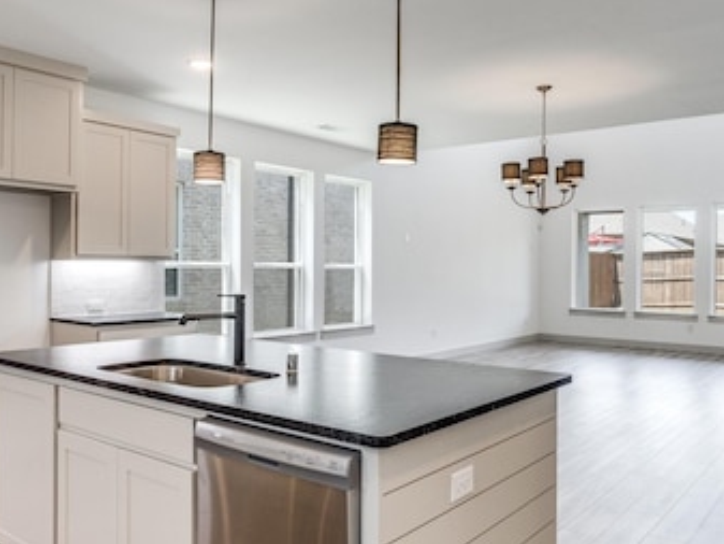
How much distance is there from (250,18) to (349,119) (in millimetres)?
2503

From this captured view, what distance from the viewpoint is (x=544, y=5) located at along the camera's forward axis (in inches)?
142

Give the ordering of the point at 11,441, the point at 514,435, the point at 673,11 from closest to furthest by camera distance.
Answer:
the point at 514,435 → the point at 11,441 → the point at 673,11

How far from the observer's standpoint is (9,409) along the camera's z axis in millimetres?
2803

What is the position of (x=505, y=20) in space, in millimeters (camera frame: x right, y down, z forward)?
(803, -1402, 3819)

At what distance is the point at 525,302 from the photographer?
36.6ft

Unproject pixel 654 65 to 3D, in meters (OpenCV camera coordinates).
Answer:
(1.98, -1.40, 4.65)

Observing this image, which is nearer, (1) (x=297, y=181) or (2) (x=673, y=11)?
(2) (x=673, y=11)

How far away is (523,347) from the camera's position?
419 inches

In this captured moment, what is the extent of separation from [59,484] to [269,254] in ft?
14.5

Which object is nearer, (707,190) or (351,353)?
(351,353)

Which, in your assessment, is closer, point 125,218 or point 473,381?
point 473,381

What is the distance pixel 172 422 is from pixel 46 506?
0.93 meters

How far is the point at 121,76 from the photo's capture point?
16.3 ft

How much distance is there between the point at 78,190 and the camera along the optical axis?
471cm

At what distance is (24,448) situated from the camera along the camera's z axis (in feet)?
8.93

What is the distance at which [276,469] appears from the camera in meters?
1.82

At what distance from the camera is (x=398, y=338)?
8397 millimetres

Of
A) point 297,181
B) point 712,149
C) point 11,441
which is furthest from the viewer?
point 712,149

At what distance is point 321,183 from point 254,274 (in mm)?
1352

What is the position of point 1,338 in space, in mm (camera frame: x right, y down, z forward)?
(-2477, 459, 4604)

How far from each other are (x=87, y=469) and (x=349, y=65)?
3202 millimetres

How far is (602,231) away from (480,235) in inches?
97.4
